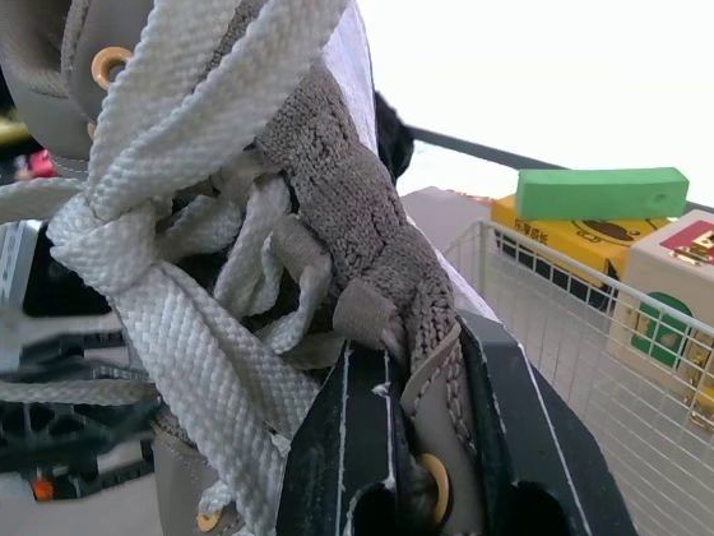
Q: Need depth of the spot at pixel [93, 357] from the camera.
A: Roughly 7.5 in from the viewpoint.
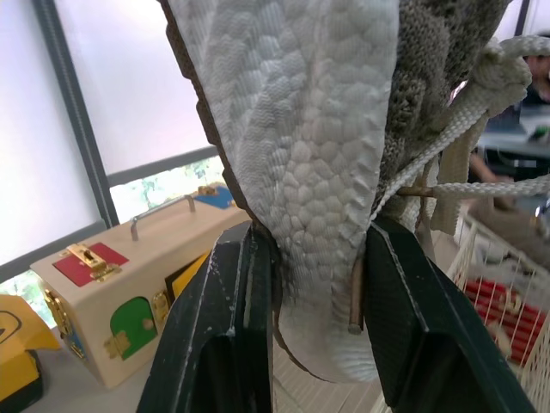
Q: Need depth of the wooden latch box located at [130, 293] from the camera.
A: Roughly 15.6 in from the viewpoint.
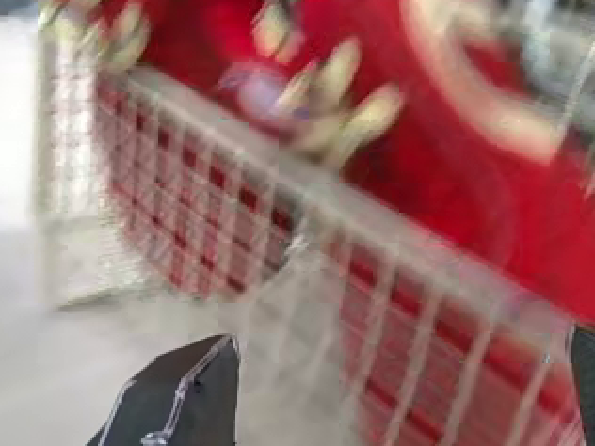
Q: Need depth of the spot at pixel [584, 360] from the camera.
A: Roughly 3.7 in from the viewpoint.
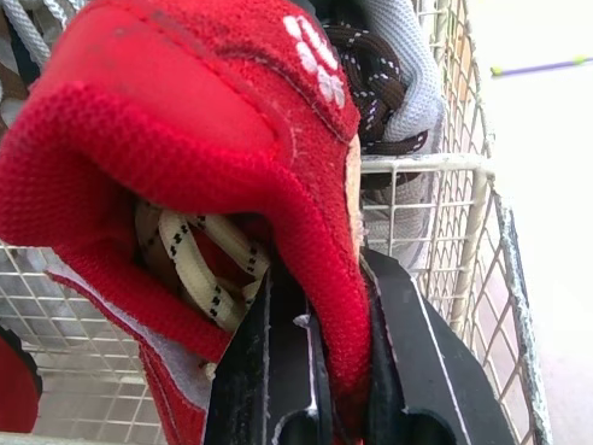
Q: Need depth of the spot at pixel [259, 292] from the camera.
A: Roughly 3.1 in from the viewpoint.
